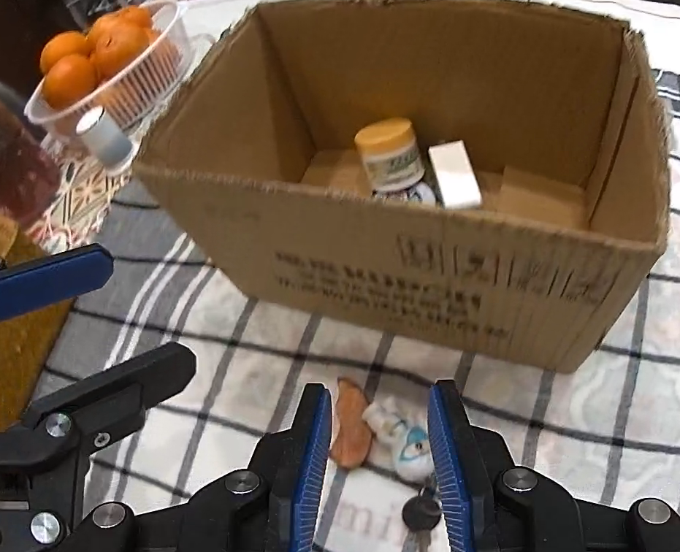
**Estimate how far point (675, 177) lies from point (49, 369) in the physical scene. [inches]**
Straight line: 22.2in.

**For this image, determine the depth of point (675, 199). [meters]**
The camera is 0.271m from point (675, 199).

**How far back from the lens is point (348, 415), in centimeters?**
Maybe 25.4cm.

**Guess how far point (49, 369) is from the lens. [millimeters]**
347mm, roughly.

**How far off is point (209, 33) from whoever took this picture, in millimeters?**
569mm from the camera.

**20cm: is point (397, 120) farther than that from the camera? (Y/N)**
Y

